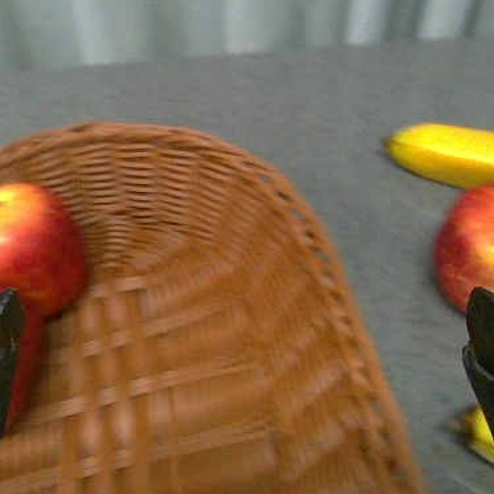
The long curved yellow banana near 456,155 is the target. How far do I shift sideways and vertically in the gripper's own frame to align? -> right by 6.8 inches, down by 3.5 inches
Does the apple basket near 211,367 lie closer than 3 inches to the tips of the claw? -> no
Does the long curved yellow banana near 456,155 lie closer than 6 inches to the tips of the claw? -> no
